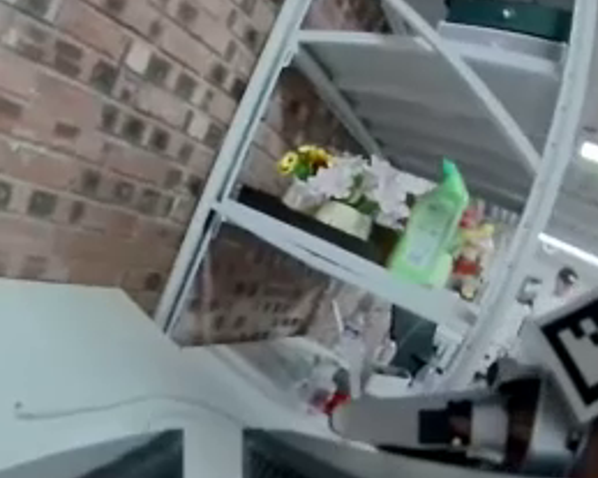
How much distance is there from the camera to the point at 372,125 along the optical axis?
1.158 meters

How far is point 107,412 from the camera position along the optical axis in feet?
1.060

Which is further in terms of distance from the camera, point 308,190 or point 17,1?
point 308,190

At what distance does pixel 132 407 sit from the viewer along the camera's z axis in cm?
35.7

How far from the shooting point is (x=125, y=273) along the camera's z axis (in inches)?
26.43

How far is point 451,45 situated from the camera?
0.583 metres

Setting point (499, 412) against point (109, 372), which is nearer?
point (499, 412)

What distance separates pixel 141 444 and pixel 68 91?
0.571 metres

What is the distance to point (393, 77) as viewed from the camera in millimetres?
771

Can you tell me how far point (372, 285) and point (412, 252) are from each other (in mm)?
136

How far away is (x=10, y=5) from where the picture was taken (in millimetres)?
329

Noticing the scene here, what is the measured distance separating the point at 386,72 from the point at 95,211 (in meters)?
0.685

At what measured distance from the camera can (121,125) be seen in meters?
0.551

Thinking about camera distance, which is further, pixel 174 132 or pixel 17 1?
pixel 174 132

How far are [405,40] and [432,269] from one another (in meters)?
0.421

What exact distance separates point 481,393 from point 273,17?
2.754ft

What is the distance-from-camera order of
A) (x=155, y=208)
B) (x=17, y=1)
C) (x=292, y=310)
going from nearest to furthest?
(x=17, y=1) → (x=155, y=208) → (x=292, y=310)

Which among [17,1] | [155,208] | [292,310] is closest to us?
[17,1]

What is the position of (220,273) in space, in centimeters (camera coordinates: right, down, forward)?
(-21.2, 9.5, 93.1)

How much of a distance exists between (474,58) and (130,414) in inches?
29.34

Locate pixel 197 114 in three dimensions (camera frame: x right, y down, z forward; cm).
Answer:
(-20.1, -26.4, 68.2)

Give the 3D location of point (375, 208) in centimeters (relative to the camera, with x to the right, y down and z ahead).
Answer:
(15.7, -6.2, 73.8)

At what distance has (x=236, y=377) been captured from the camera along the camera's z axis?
0.851 metres
